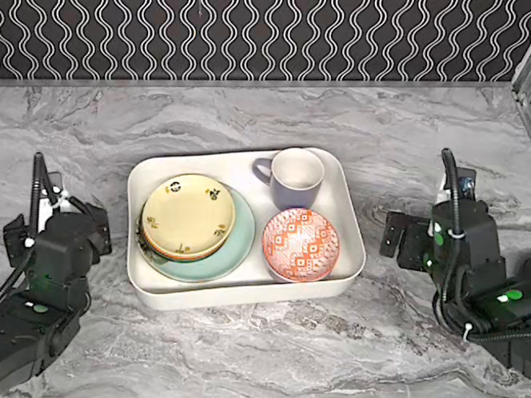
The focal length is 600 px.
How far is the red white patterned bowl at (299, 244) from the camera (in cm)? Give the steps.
Edges: (272, 217), (326, 271)
Real size ≈ 11.7 cm
Size in pixels = √((326 - 272)² + (271 - 217)²) = 76 px
Distance from the camera = focal length · real size / size in pixels = 600 · 11.7 / 76 = 92.4 cm
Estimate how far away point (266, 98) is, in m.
1.206
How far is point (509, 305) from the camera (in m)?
0.609
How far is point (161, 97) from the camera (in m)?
1.206
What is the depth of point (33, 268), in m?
0.673
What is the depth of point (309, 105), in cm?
119.5
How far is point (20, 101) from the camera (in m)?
1.201
